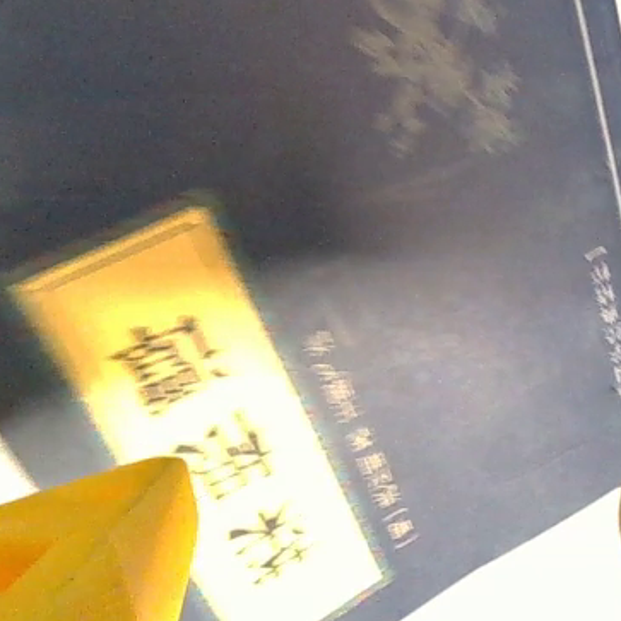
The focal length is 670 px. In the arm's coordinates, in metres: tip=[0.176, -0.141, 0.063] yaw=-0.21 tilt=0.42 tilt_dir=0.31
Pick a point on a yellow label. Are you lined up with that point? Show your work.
Yellow label: pixel (149, 324)
Spot straight below the gripper: (337, 371)
Gap right in the image ≈ -0.032 m
Gap up in the image ≈ 0.016 m
Image right, in the arm's axes = (cos(yaw), sin(yaw)) = (cos(-0.21), sin(-0.21)) = (0.978, -0.208)
Image up, in the arm's axes = (-sin(yaw), cos(yaw)) = (0.208, 0.978)
Move = gap right · image right + gap up · image up = -0.032 · (0.978, -0.208) + 0.016 · (0.208, 0.978) = (-0.028, 0.022) m
Target = tip + move = (0.176, -0.141) + (-0.028, 0.022) = (0.148, -0.119) m
Distance to move = √((-0.028)² + 0.022²) = 0.036 m
Lined up (within 0.02 m)? 0.036 ≥ 0.02, so no
